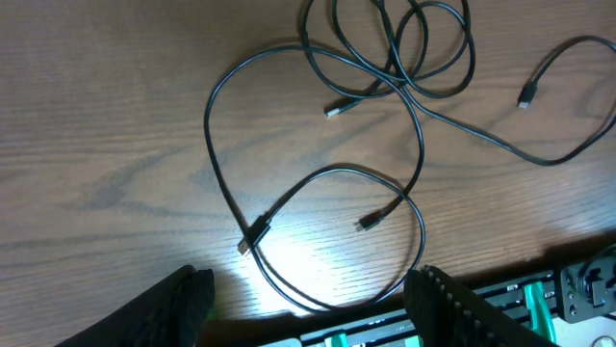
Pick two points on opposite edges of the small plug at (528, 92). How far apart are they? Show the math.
Real size ≈ 3.2 cm
Edge pixels: (521, 107), (533, 82)
Size in the image = √((533 - 521)² + (107 - 82)²) = 28 px
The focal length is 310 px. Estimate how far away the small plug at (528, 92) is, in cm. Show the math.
Depth = focal length · real size / size in the image = 310 · 3.2 / 28 = 35.4 cm
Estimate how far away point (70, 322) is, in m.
0.298
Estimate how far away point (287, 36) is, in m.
0.315
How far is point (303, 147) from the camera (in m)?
0.324
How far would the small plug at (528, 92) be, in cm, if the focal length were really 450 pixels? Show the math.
Depth = focal length · real size / size in the image = 450 · 3.2 / 28 = 51.4 cm
